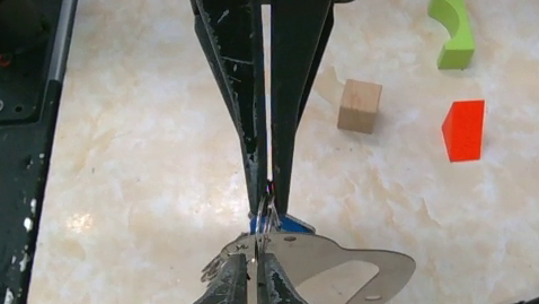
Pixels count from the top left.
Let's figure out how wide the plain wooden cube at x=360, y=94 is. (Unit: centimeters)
3.0 centimeters
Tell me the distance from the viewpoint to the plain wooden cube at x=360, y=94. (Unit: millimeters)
395 millimeters
